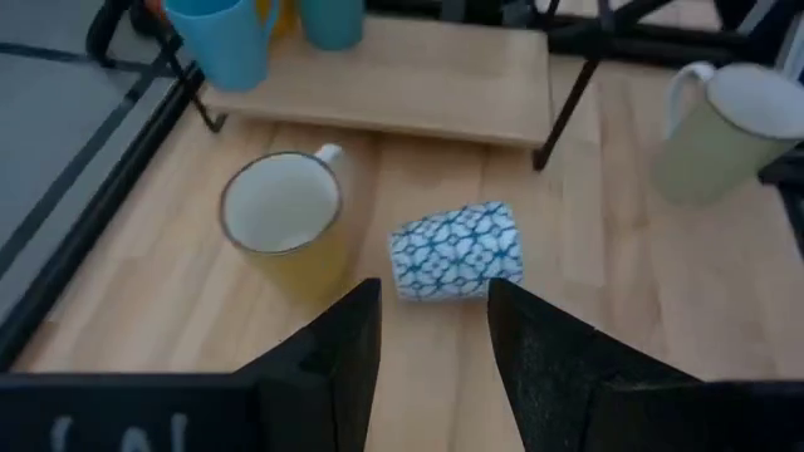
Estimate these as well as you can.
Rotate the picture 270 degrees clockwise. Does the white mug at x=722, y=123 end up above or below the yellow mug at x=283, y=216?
above
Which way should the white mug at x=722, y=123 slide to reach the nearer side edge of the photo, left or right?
right
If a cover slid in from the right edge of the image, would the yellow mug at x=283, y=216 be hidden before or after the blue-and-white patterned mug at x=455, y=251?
after
